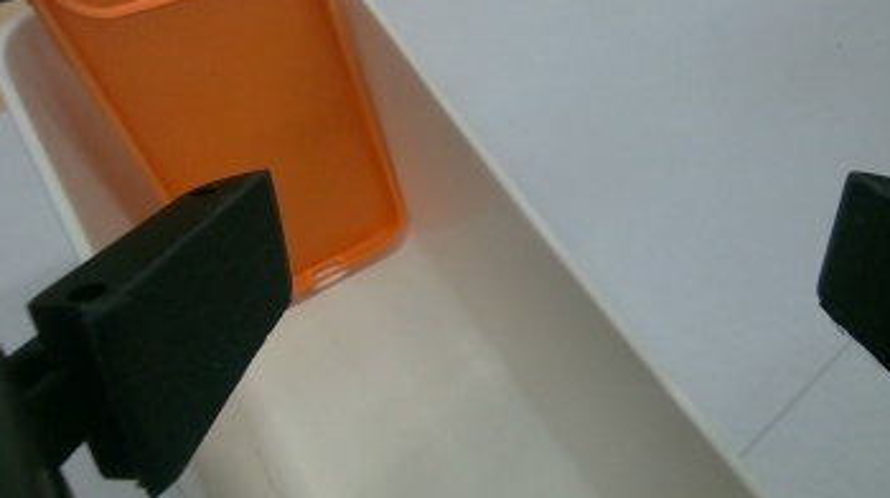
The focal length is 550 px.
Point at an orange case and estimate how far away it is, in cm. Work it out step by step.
Location: (207, 44)
Endpoints: (121, 135), (329, 3)
Apparent span = sqrt((329 - 121)^2 + (135 - 3)^2) = 246 px
Physical span: about 7.6 cm
Distance = focal length * physical span / apparent span = 550 * 7.6 / 246 = 17.0 cm
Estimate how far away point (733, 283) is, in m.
0.26
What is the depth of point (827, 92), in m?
0.33
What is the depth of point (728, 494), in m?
0.13
